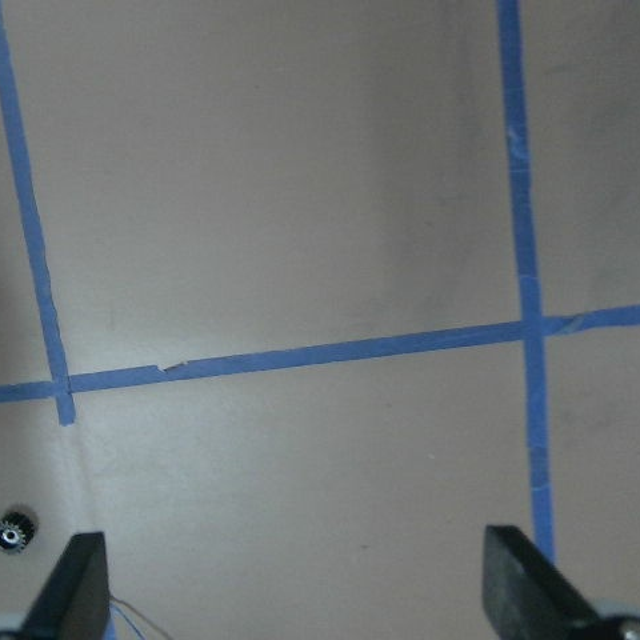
Is the target, the little bearing gear, left or right of where the fingers are?
Answer: left
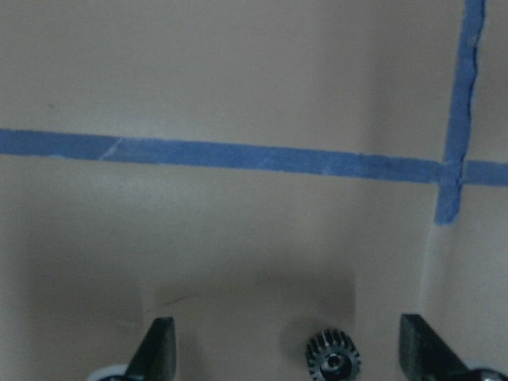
Is the target, the little bearing gear, left or right of where the fingers are?
Answer: right
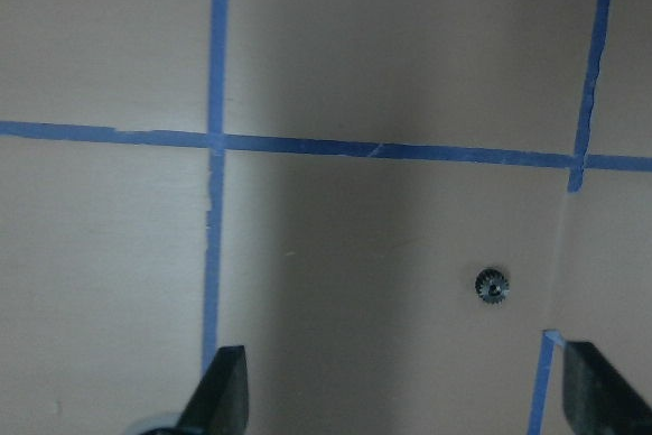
Is the target, the little bearing gear, left or right of where the fingers are?
Answer: right
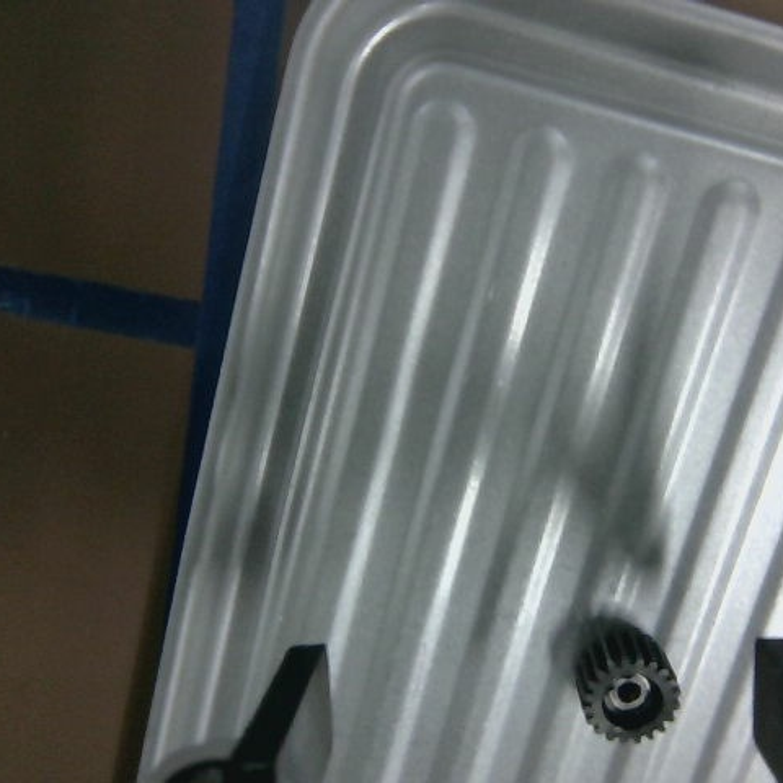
Is the target, the little bearing gear, left or right of where the fingers are?
Answer: right
